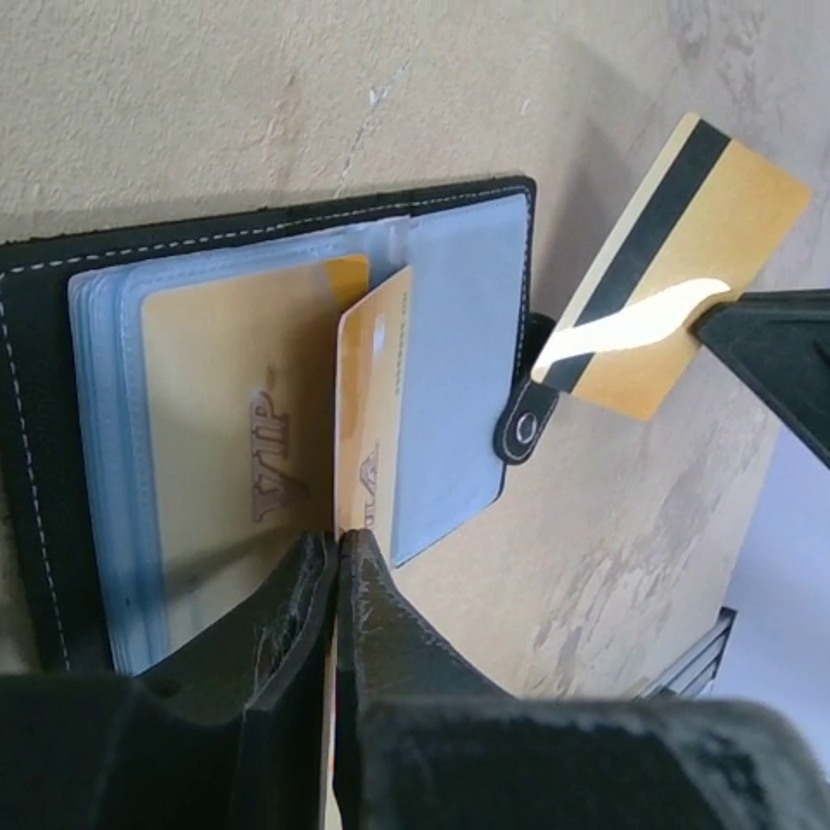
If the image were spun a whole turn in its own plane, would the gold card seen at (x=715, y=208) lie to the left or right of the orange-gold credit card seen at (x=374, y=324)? right
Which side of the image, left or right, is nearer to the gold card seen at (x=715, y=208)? right
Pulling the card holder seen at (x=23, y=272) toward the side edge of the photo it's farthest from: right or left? right
